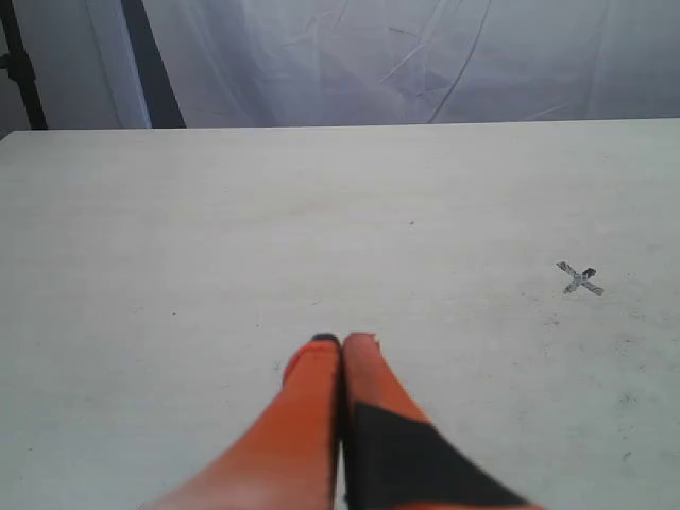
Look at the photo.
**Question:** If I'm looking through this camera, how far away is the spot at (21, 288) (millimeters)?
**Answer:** 426 millimeters

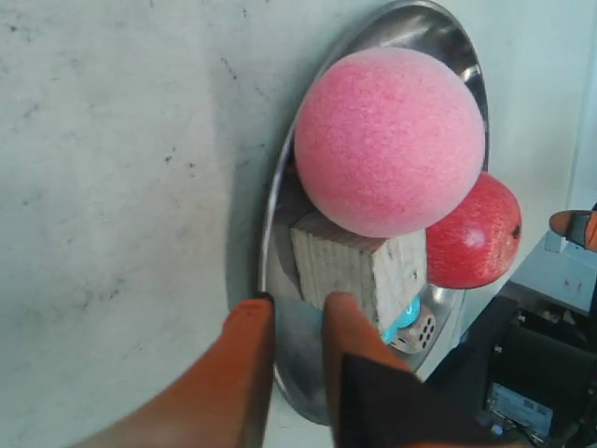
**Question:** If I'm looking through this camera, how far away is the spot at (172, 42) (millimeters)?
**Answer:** 162 millimeters

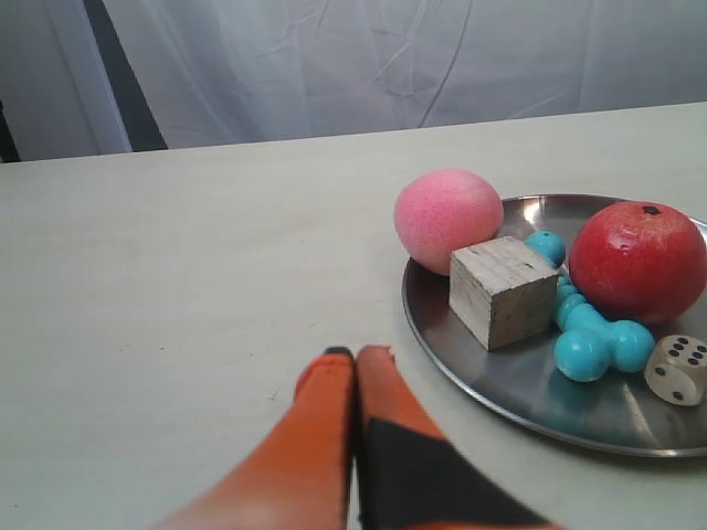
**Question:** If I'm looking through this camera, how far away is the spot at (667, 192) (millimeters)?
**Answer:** 519 millimeters

